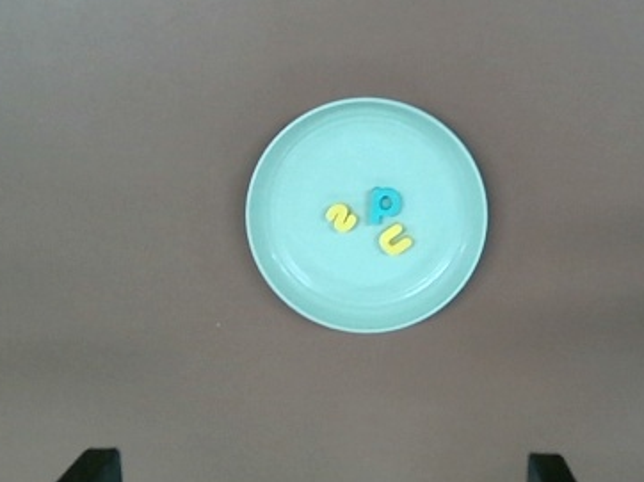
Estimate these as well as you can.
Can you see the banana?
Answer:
nope
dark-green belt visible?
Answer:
nope
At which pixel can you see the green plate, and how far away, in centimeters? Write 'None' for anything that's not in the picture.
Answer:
(319, 289), 59.9 centimetres
